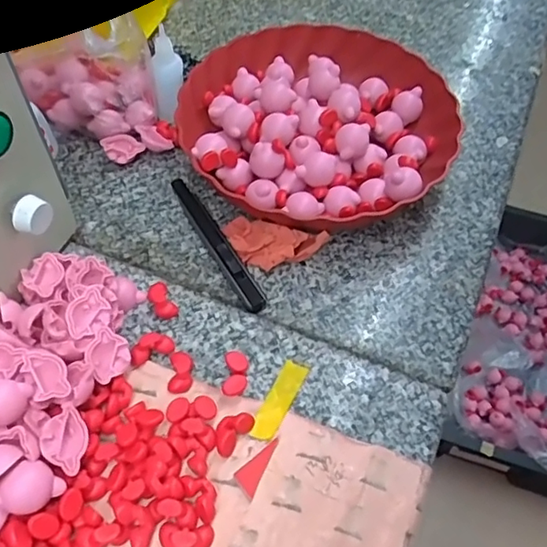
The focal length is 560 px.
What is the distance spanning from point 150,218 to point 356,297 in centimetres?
19.2

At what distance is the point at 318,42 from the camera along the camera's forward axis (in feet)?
1.905

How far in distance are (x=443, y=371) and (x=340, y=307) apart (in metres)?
0.090

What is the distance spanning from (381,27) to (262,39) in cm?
17.6

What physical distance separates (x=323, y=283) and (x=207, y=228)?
10.8 centimetres

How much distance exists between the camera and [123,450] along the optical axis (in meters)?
0.346

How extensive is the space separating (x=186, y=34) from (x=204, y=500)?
20.64 inches

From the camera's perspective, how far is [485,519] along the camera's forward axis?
1.075 metres

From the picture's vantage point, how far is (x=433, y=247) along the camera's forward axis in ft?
1.567

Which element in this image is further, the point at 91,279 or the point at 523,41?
the point at 523,41

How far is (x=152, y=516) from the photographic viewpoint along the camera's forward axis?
333 mm

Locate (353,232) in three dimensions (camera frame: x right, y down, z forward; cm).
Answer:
(6.9, -3.5, 48.5)

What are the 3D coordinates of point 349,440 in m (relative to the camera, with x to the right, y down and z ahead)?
(0.050, 0.110, 0.372)

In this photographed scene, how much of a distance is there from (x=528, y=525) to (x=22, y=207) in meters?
1.092

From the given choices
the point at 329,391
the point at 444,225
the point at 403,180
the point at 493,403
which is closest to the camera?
the point at 329,391

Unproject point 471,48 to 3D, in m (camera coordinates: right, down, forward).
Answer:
(0.228, -0.259, 0.646)

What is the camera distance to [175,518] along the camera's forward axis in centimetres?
33.2

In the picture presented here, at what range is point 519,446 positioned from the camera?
1012 mm

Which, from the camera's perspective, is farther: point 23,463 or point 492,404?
point 492,404

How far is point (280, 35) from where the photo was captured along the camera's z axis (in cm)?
57.9

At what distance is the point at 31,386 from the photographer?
1.127 feet

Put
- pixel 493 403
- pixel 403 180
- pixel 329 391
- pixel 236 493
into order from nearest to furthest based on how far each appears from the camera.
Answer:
pixel 236 493 → pixel 329 391 → pixel 403 180 → pixel 493 403
